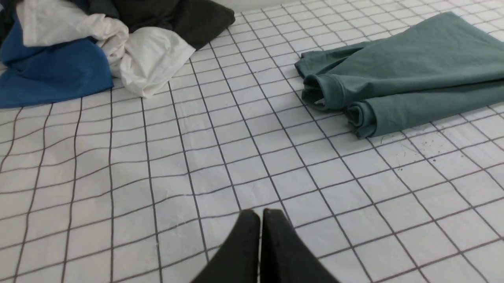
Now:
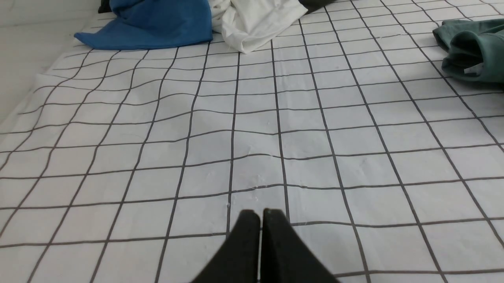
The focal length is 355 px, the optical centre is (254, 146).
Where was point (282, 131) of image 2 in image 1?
[190, 171]
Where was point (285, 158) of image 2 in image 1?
[196, 195]
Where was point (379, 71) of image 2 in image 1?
[258, 104]
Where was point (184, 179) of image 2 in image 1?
[115, 230]
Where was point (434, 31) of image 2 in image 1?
[295, 64]
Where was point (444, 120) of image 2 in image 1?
[305, 143]
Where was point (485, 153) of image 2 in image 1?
[332, 165]
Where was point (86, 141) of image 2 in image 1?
[15, 210]
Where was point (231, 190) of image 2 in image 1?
[157, 231]
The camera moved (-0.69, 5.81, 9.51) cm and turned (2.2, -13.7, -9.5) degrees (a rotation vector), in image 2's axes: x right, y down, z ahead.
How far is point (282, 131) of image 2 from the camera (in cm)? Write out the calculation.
In image 1: (190, 171)
Lens distortion: small
Without the rotation = (190, 171) rotated by (-2.2, 13.7, 9.5) degrees = (271, 180)
Disparity in y = 180 - 131 = 49 px
Pixels from centre = 180 - 146 = 34 px
Depth = (focal length * move down - pixels from centre * move ahead) / disparity = (355 * 5.81 - 34 * 9.51) / 49 = (2062.55 - 323.34) / 49 = 1739.21 / 49 = 35.5 cm
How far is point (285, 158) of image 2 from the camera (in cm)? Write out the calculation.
In image 1: (196, 195)
Lens distortion: small
Without the rotation = (196, 195) rotated by (-2.2, 13.7, 9.5) degrees = (273, 205)
Disparity in y = 205 - 158 = 47 px
Pixels from centre = 205 - 146 = 59 px
Depth = (focal length * move down - pixels from centre * move ahead) / disparity = (355 * 5.81 - 59 * 9.51) / 47 = (2062.55 - 561.09) / 47 = 1501.46 / 47 = 31.9 cm
